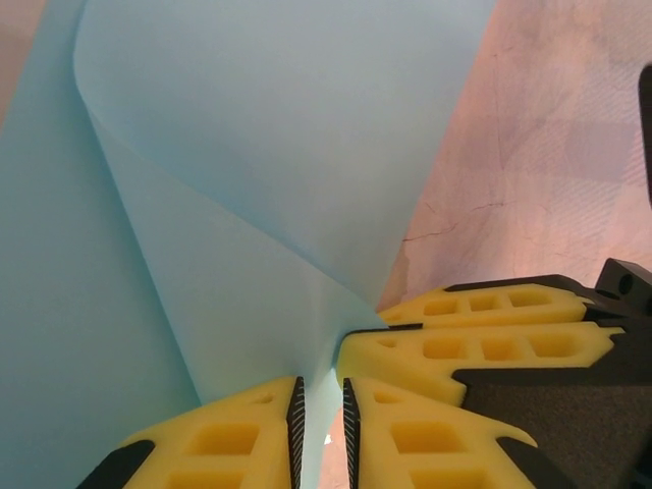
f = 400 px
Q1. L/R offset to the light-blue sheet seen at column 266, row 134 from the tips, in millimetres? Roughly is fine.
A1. left: 12mm

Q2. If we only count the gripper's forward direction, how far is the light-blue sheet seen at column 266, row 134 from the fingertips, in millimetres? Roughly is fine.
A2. 16mm

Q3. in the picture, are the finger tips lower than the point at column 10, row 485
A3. no

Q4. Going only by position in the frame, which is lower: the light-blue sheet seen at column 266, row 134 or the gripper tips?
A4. the gripper tips

